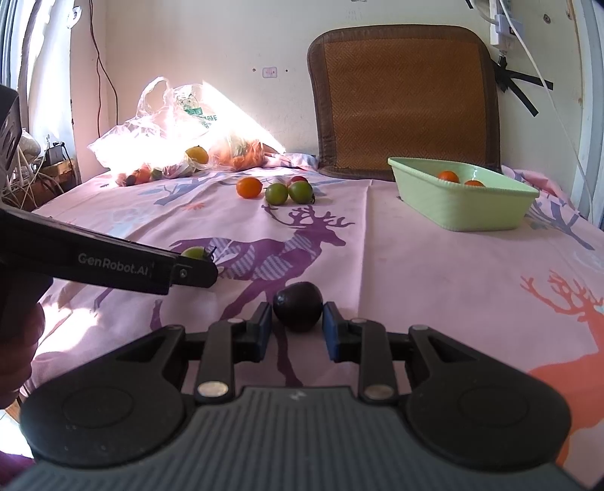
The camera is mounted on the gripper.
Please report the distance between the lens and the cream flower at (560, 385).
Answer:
No cream flower in view, so I can't say.
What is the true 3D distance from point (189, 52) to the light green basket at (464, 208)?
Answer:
They're about 27.4 inches apart.
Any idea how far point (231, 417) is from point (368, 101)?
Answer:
~22.5 inches
